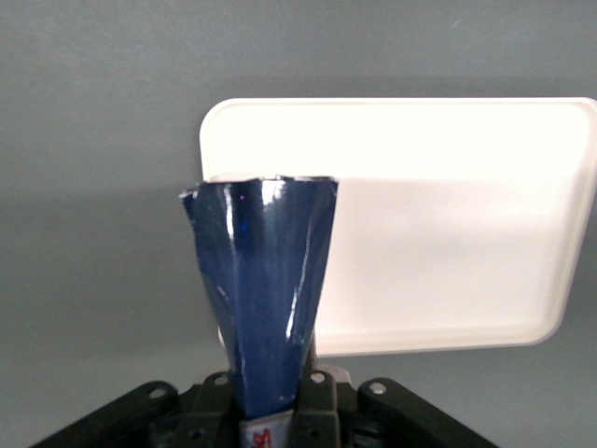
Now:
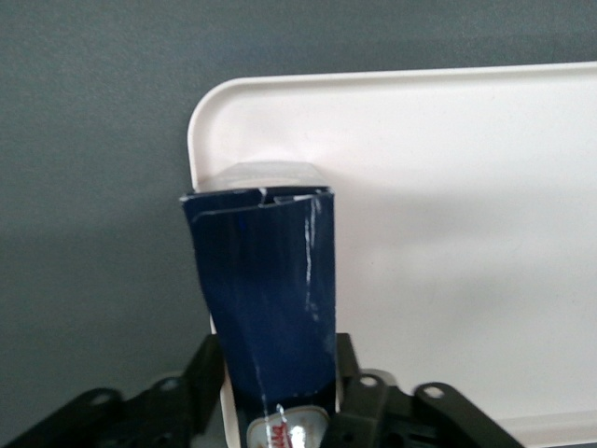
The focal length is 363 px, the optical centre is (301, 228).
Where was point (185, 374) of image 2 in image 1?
on the gripper
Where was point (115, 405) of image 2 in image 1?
on the gripper
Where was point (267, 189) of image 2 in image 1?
moved
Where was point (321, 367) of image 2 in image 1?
moved
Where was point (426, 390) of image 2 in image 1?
on the gripper
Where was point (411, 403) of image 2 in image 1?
on the gripper
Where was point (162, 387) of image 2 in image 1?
on the gripper
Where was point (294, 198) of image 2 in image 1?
moved
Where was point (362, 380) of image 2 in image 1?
on the gripper
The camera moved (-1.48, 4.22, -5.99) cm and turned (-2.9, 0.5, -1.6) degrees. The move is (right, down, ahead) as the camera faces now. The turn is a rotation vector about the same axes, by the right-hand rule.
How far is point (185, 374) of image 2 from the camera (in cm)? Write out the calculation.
In image 1: it moves with the camera, so can't triangulate
Depth by eye ≈ 12.2 cm
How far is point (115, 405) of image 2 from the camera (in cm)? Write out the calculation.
In image 1: it moves with the camera, so can't triangulate
Depth by eye ≈ 10.6 cm
